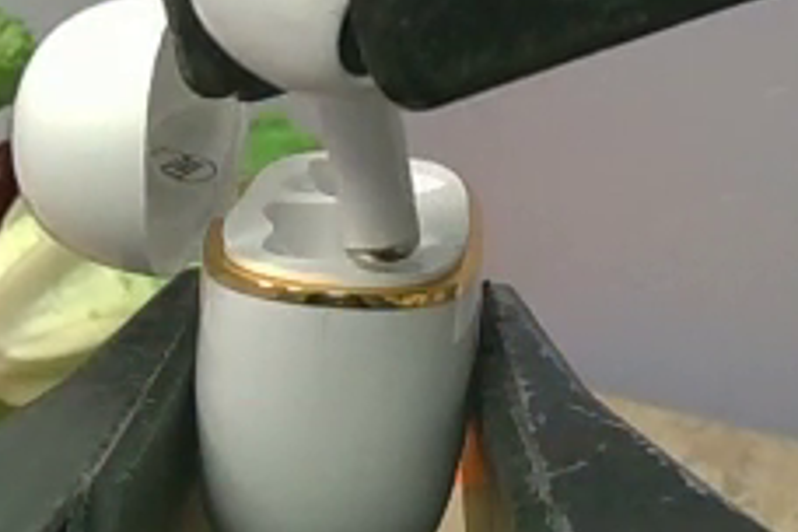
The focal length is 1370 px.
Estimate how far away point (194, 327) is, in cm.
12.5
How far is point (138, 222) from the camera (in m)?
0.104
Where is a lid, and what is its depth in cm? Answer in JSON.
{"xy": [131, 162], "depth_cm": 10.2}
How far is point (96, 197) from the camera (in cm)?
10.3
